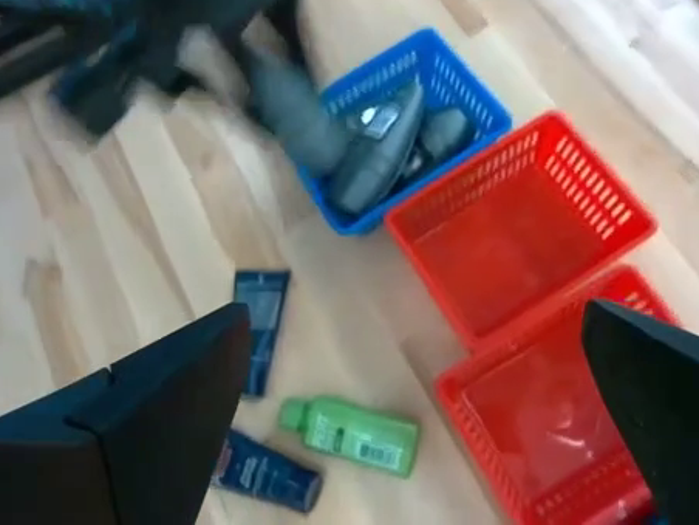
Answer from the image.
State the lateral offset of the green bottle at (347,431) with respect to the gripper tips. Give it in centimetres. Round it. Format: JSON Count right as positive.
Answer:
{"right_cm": -3}
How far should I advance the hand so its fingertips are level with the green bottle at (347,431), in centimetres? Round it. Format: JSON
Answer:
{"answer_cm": 18}
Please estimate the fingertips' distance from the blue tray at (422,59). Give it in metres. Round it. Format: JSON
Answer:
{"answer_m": 0.36}
